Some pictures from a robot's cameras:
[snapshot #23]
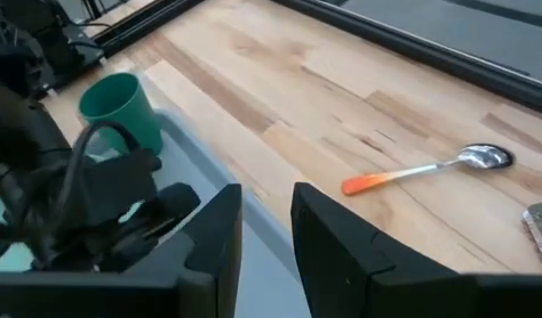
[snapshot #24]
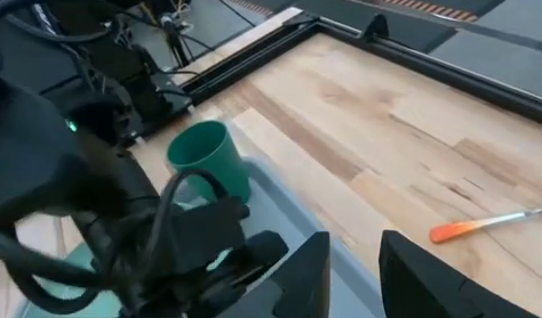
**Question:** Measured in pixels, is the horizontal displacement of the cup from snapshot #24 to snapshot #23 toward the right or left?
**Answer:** left

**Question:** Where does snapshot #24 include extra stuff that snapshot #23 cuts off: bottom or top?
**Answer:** top

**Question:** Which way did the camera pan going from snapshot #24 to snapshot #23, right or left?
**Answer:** right

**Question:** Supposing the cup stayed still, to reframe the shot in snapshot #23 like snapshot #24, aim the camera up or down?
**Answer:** up

